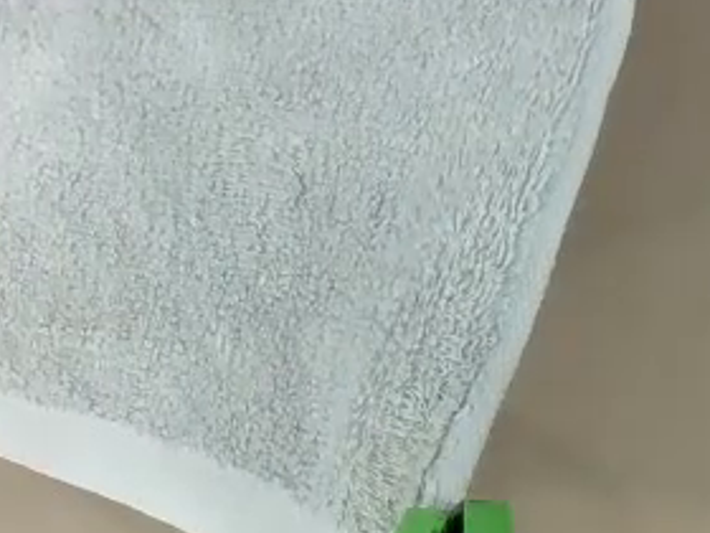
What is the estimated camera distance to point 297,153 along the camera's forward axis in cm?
20.9

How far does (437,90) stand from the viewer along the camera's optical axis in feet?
0.66

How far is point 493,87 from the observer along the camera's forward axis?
0.650ft

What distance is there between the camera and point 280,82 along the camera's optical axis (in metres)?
0.21

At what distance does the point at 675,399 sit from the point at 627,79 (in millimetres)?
79

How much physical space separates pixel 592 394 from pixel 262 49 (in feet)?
0.38

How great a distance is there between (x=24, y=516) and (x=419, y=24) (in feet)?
0.57

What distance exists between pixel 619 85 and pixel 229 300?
4.12 inches

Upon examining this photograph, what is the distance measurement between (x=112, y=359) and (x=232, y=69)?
3.01 inches

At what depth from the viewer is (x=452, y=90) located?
20.0cm

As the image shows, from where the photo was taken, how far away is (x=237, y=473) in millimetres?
217

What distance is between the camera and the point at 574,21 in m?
0.19

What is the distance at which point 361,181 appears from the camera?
0.677 feet

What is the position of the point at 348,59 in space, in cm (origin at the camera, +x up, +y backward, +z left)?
(4.7, -20.5, 0.2)

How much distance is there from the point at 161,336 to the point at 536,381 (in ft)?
0.30

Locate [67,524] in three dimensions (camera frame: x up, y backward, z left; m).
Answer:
(-0.072, -0.246, 0.083)

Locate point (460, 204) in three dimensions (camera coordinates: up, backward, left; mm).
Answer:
(14, -200, -23)

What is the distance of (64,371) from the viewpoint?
0.23 metres
